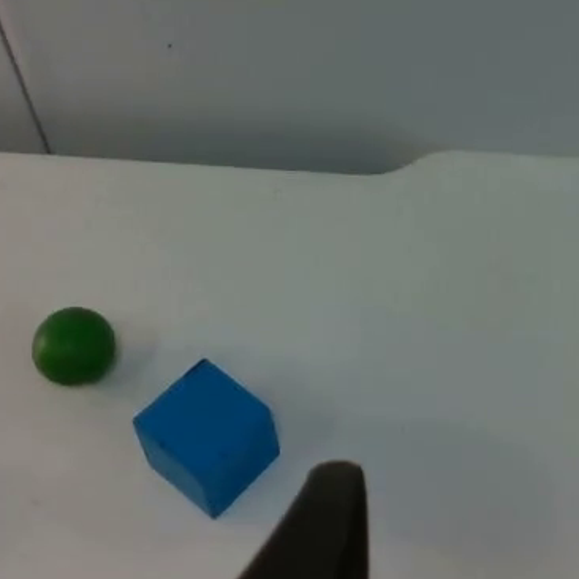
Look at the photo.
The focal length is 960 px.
(1) If the robot exchanged the positions of the blue block at (206, 432) and the green ball, would the green ball appear on the left or right of the blue block at (206, 432)?
(1) left (2) right
Solution: (2)
(2) Drawing a vertical line through the blue block at (206, 432), how many of the green ball and the blue block at (206, 432) lie strictly to its right in the picture: none or one?
(1) one (2) none
Solution: (2)
(3) A scan reads the image's pixels row by row starting from the top. Which does it reach first, the green ball or the blue block at (206, 432)?
(1) the green ball (2) the blue block
Solution: (1)
